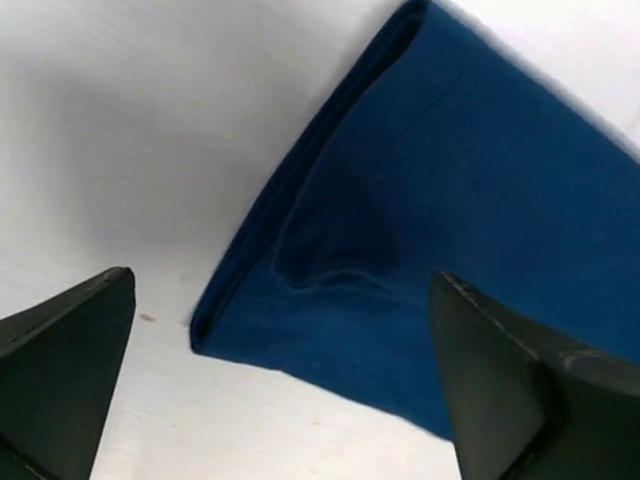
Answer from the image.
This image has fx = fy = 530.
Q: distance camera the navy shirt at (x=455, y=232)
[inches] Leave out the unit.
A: 8.4
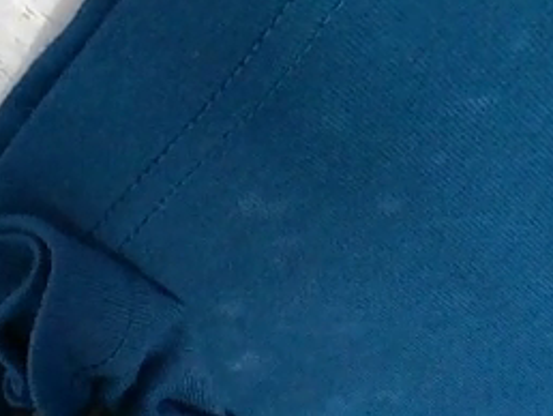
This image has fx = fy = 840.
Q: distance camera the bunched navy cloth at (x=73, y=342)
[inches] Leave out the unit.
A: 5.0
